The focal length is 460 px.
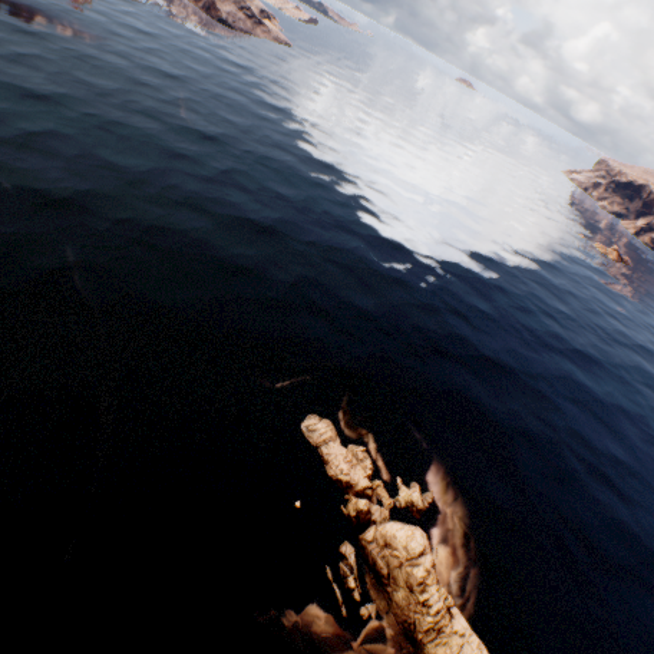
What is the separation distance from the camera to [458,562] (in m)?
29.2

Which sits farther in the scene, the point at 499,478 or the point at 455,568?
the point at 499,478

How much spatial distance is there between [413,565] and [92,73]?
213 ft

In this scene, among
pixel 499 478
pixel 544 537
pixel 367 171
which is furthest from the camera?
pixel 367 171

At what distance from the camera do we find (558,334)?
207 feet

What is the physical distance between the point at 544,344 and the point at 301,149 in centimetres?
4390

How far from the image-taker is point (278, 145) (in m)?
67.3

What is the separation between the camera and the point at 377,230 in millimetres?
60914

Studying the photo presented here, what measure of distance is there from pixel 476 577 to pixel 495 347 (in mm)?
27747

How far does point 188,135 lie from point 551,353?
51.6m

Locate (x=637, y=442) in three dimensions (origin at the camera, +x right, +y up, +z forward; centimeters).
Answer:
(3144, -1160, 5160)

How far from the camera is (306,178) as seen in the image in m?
62.7

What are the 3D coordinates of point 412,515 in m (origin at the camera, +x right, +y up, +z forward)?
(5.11, -11.64, 29.99)

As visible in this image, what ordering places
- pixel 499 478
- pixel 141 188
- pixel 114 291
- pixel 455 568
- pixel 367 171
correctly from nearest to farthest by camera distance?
pixel 455 568 → pixel 114 291 → pixel 499 478 → pixel 141 188 → pixel 367 171

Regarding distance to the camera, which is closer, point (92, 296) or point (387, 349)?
point (92, 296)

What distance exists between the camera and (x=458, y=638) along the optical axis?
24266 millimetres

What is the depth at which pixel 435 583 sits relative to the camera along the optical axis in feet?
82.0

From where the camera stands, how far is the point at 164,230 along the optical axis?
127 feet

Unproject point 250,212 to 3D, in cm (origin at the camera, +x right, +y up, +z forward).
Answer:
(-843, 1239, 4811)

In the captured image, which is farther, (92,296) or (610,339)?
(610,339)

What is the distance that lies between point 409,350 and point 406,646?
24133mm

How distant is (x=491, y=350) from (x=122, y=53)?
6732 cm

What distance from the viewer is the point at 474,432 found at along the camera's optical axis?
39.3 m
